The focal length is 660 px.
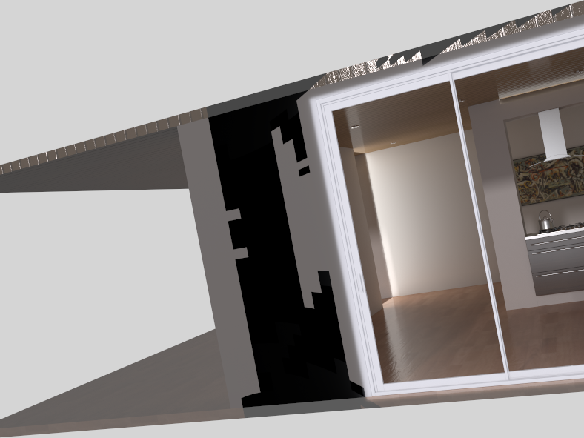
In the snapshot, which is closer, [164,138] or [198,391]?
[164,138]

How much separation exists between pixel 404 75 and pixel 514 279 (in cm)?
412

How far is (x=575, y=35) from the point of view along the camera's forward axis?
4853 millimetres

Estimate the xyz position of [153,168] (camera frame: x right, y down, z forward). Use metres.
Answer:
(-1.84, -0.67, 8.84)

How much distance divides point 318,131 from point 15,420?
494cm

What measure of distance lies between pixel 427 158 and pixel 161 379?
6128mm

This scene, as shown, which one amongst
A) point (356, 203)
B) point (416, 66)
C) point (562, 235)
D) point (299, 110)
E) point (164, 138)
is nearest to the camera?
point (416, 66)

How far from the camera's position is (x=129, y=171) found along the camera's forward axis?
28.5 feet

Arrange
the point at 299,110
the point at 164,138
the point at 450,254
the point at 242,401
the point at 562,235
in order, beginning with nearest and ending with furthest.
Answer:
1. the point at 299,110
2. the point at 242,401
3. the point at 164,138
4. the point at 562,235
5. the point at 450,254

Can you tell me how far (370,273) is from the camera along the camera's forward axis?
1061cm

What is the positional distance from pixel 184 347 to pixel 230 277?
5045 mm

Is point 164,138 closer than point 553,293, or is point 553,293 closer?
point 164,138

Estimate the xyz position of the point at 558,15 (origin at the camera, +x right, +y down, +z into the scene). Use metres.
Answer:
(1.99, -1.53, 4.88)

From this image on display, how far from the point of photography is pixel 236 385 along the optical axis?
20.1 ft

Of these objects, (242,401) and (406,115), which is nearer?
(242,401)

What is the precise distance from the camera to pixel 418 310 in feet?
32.3

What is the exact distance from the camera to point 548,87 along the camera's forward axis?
811 cm

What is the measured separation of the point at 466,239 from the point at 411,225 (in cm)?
100

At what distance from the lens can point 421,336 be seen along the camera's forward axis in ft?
25.6

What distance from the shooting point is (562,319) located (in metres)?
7.21

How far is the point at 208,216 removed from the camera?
614cm

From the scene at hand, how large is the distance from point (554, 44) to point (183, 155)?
3.34m

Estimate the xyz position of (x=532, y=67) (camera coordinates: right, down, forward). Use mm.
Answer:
(2430, -1528, 6593)
